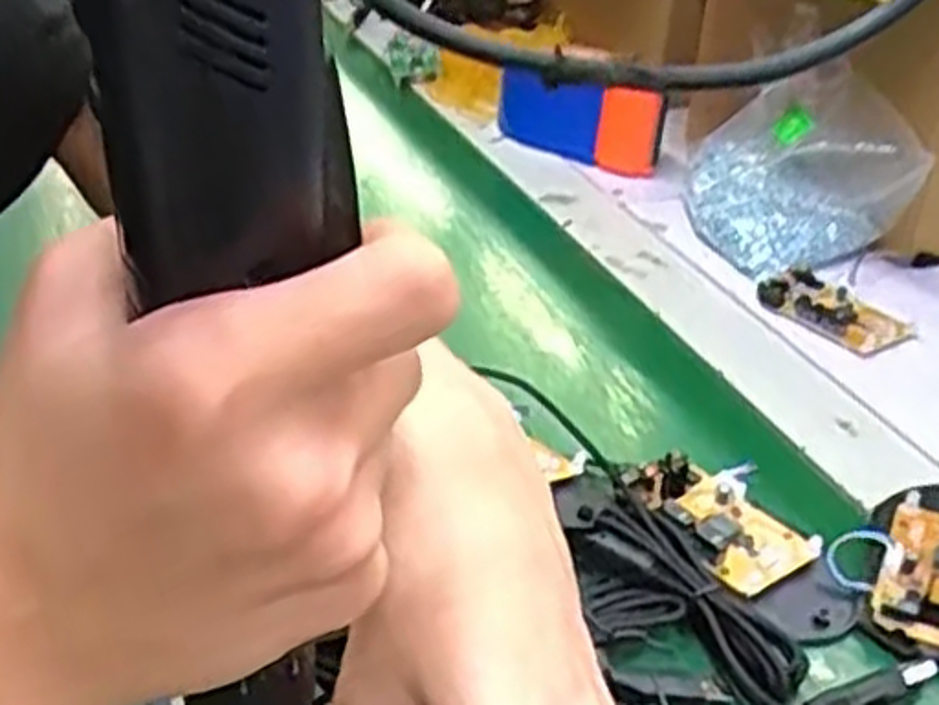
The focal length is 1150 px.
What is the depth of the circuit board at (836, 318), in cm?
61.3
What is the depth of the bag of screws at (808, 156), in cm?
67.1
